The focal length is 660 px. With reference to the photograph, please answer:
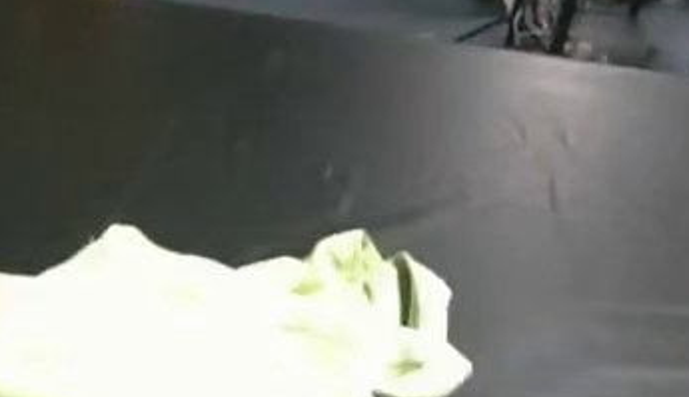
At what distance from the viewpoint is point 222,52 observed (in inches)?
20.95

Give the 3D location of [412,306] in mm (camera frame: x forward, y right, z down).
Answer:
(282, 29, 47)

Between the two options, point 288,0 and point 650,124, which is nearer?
point 650,124

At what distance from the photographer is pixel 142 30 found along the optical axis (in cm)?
55.9

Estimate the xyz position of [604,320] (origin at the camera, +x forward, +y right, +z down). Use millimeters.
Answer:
(313, 125, 59)

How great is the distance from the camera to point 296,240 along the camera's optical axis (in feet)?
1.144

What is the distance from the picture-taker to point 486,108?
481 millimetres

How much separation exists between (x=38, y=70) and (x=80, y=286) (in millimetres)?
268

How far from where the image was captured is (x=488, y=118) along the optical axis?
18.53 inches

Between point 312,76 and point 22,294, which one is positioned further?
point 312,76

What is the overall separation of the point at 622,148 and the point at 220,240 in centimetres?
27.6

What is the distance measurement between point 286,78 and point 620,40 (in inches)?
106.77

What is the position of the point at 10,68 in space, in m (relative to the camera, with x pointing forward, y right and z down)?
(0.494, -0.246, -0.095)

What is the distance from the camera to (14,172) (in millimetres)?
386

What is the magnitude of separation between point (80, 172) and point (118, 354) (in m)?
0.173

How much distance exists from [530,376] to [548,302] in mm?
51

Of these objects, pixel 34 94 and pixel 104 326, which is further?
pixel 34 94

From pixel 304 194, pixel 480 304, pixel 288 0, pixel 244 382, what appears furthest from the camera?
pixel 288 0

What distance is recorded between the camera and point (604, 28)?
2.963 metres

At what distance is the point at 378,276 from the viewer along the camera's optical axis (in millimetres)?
292

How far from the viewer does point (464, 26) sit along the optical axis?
290.0 cm

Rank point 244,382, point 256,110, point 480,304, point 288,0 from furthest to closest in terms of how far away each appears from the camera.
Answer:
point 288,0
point 256,110
point 480,304
point 244,382

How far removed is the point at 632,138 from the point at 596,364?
0.730ft
